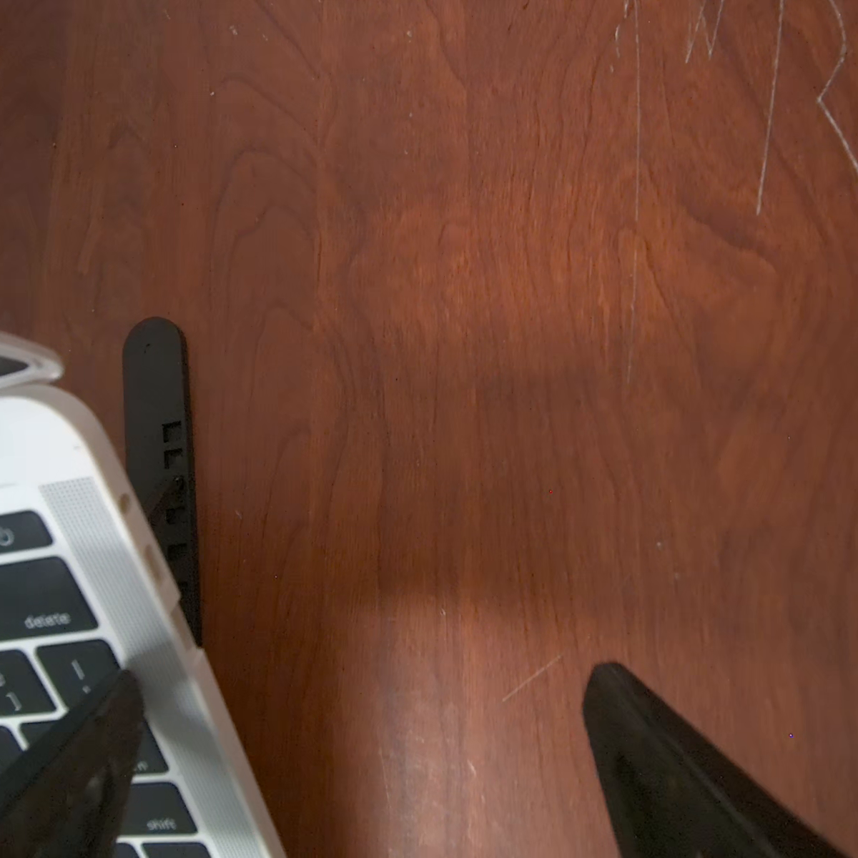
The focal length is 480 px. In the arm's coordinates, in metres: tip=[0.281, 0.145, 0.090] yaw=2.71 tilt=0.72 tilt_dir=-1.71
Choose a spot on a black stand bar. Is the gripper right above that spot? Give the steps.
Black stand bar: at (159, 417)
Going straight down, the gripper lands at: (428, 624)
Gap right in the picture ≈ -0.115 m
Gap up in the picture ≈ 0.076 m
Picture right, in the arm's axes = (cos(yaw), sin(yaw)) = (cos(2.71), sin(2.71)) = (-0.908, 0.418)
Picture up, in the arm's axes = (-sin(yaw), cos(yaw)) = (-0.418, -0.908)
Move = gap right × picture right + gap up × picture up = -0.115 × (-0.908, 0.418) + 0.076 × (-0.418, -0.908) = (0.073, -0.117) m
Target = tip + move = (0.281, 0.145) + (0.073, -0.117) = (0.354, 0.028) m
Length of the move = √(0.073² + (-0.117)²) = 0.138 m
Lined up (within 0.02 m)? 0.138 ≥ 0.02, so no
